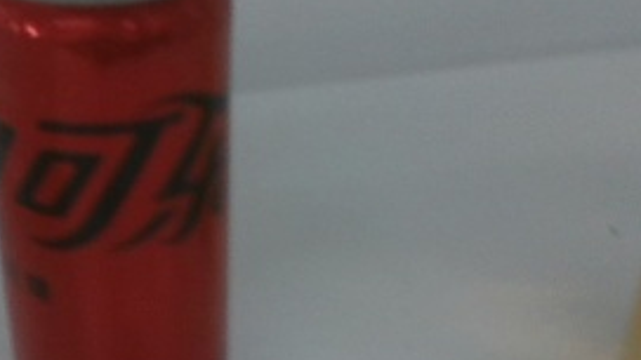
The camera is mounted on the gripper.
Estimate the distance from the camera to the spot at (349, 3). Answer in centimetres. Just the number. 54.1
Tell me: the spot at (604, 156) or the spot at (36, 130), which is nearer the camera? spot at (36, 130)
I'd like to know the distance between the spot at (36, 130) and the spot at (192, 107). Answer in centimetres. Just the number. 3.2
camera to the spot at (481, 147) distance pls
Answer in centimetres. Just the number. 46.5
State how much farther from the camera the spot at (637, 332) is than the spot at (192, 107). Answer in centimetres. Just the number. 8.3
Distance, the spot at (481, 147) to the spot at (592, 125)? Answer in centimetres. Just the number. 5.3
How far is the spot at (592, 125) from where the picture was taken? Answer in centimetres. Just the number. 48.4
